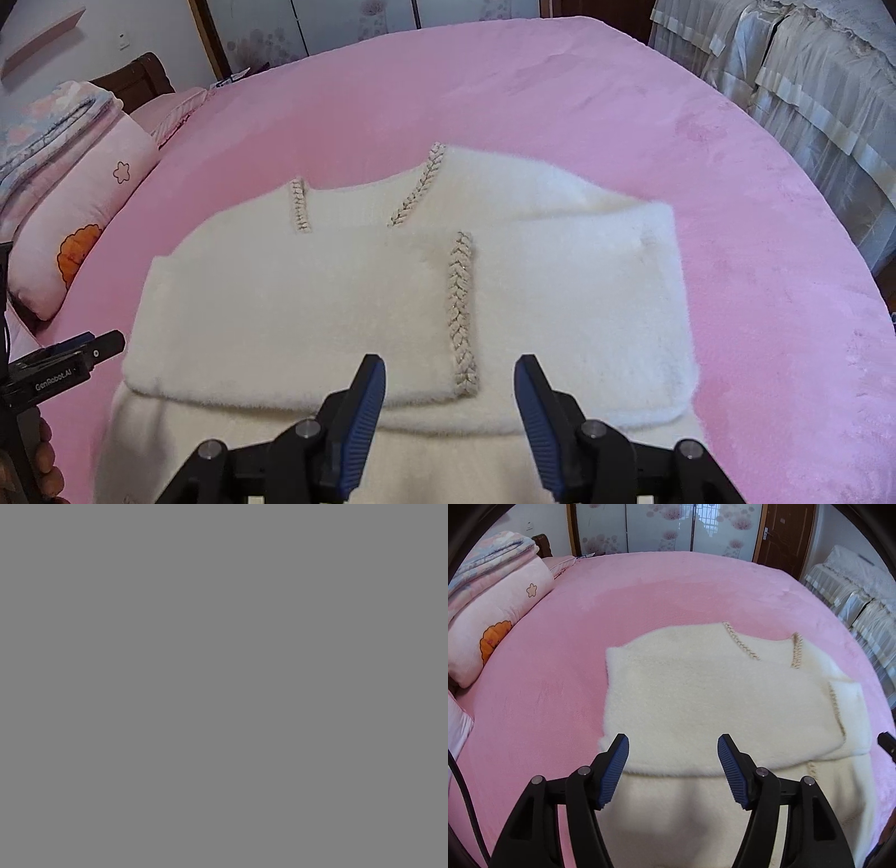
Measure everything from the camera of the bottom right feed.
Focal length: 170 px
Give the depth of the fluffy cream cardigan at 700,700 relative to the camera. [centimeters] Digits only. 22.4
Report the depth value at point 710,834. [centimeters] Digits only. 14.2
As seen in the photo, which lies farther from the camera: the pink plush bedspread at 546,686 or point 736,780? pink plush bedspread at 546,686
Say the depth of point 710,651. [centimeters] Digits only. 28.5
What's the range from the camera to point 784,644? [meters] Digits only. 0.318
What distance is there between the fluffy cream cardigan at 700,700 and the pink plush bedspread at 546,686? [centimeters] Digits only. 27.2
